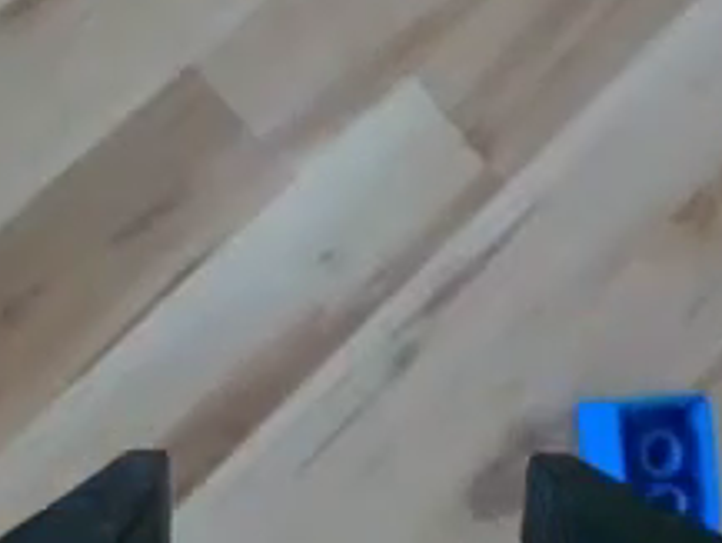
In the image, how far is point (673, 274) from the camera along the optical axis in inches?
13.81

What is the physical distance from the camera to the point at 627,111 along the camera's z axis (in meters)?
0.350

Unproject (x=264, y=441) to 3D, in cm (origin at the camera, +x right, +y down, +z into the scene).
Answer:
(-2.8, 4.8, 30.1)

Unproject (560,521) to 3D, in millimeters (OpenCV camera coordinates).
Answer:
(18, 22, 97)

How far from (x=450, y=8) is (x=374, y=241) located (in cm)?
7.5

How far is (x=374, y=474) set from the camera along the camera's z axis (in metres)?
0.311

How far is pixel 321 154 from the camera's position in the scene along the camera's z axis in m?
0.314

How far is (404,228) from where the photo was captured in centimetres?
32.1

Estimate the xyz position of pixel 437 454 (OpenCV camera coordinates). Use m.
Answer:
(0.022, 0.054, 0.319)

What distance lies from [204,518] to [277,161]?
10.2 cm

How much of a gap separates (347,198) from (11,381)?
0.354ft

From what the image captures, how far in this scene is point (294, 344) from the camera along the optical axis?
12.06 inches

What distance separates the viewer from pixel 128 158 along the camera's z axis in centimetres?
29.4

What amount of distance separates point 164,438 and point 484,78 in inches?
5.67

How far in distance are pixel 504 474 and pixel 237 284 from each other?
0.099 metres

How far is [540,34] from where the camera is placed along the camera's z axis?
1.119 feet

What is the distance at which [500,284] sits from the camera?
0.330 meters

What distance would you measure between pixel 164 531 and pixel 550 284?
0.255m
